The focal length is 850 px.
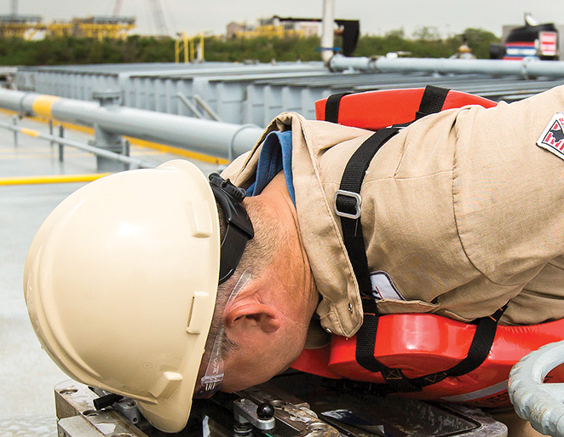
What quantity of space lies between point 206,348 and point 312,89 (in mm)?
6348

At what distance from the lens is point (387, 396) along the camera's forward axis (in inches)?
71.2

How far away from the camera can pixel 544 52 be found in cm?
1541

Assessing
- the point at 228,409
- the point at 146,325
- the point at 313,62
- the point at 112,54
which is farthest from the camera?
the point at 112,54

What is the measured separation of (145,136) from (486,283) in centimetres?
407

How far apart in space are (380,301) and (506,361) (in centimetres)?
27

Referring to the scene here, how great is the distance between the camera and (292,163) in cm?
164

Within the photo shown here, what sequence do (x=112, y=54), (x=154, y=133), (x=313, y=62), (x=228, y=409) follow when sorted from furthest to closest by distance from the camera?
(x=112, y=54), (x=313, y=62), (x=154, y=133), (x=228, y=409)

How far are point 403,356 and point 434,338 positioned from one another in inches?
2.6

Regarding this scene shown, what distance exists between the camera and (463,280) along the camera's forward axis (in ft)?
5.03

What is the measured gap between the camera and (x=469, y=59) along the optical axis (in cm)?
1108

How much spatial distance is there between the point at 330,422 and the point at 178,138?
327cm

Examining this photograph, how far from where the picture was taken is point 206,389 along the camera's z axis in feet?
5.04

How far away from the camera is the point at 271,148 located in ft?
5.68

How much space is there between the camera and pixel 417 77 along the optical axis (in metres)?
10.3

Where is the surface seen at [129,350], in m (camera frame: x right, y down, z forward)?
(-0.25, 0.22, 1.39)

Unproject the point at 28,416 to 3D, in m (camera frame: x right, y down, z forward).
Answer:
(-0.62, 0.49, 2.07)

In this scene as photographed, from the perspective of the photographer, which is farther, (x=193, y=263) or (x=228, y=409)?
(x=228, y=409)

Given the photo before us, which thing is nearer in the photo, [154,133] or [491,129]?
[491,129]

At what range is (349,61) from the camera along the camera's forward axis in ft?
38.2

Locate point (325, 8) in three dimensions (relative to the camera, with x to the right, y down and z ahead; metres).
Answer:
(0.66, -3.11, 13.14)

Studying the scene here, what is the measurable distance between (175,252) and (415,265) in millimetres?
443
